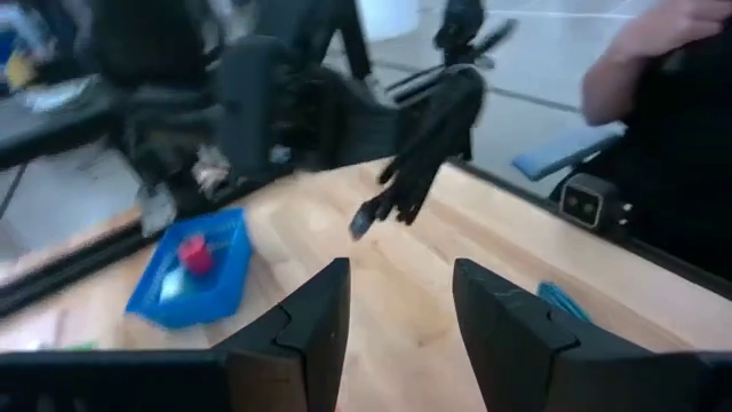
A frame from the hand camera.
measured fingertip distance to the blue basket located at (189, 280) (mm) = 429
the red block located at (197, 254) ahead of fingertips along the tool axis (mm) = 327
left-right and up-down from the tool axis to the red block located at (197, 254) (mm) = left by 232; down by 160
